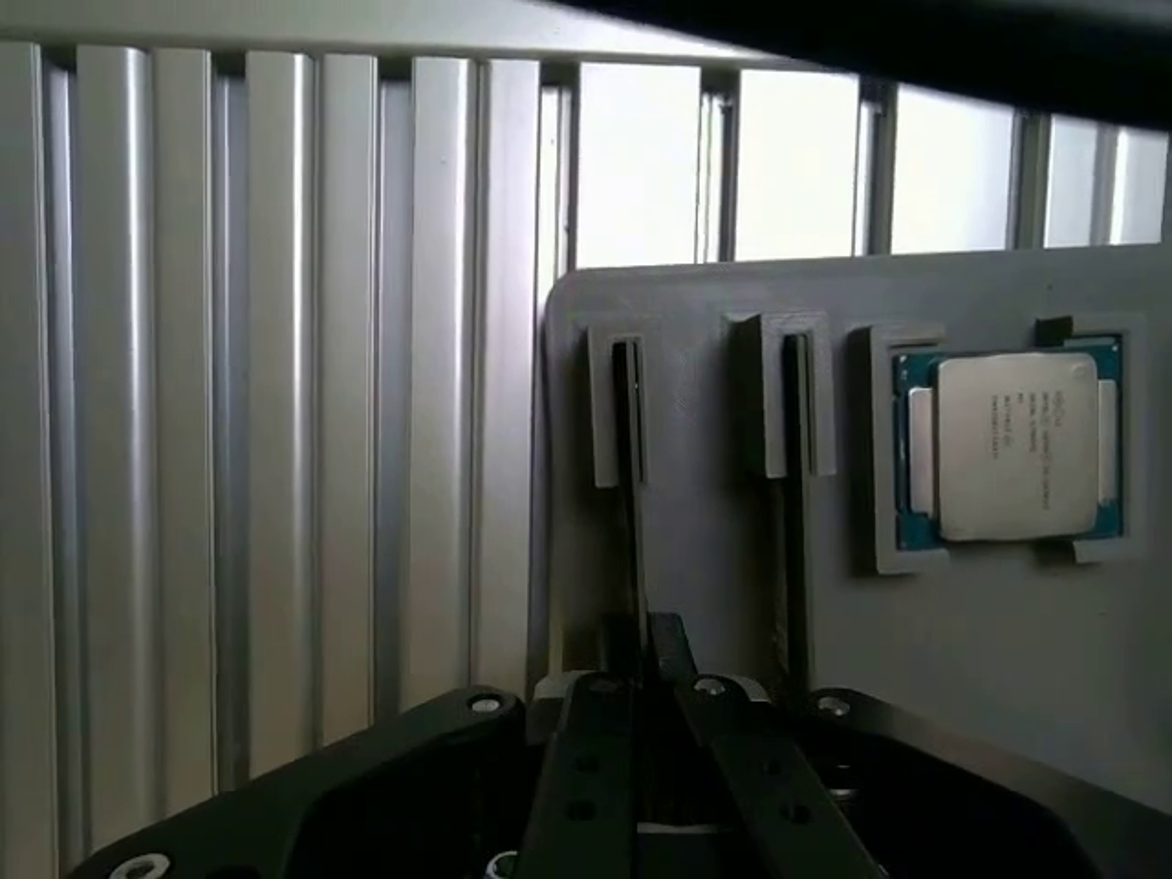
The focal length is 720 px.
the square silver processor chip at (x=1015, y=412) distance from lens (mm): 160
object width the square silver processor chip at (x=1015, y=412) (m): 0.04
